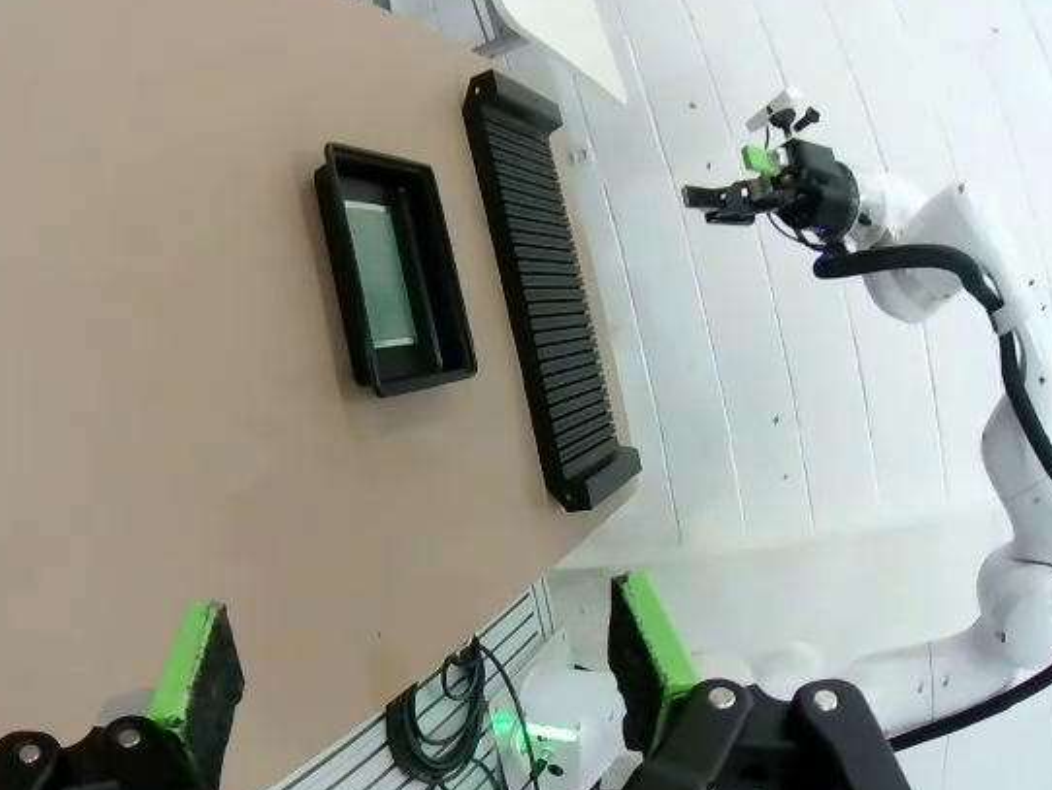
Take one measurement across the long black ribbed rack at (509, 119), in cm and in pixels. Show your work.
Physical size ≈ 47.4 cm
Edge pixels: (500, 74), (599, 502)
Size in the image = √((599 - 500)² + (502 - 74)²) = 439 px
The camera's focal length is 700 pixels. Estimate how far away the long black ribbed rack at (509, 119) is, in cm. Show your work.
Distance = focal length · physical size / size in the image = 700 · 47.4 / 439 = 75.6 cm
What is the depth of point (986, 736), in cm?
135.4
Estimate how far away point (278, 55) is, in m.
0.496
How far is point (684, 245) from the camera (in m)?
1.778
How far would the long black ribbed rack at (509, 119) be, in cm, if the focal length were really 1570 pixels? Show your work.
Distance = focal length · physical size / size in the image = 1570 · 47.4 / 439 = 169.5 cm
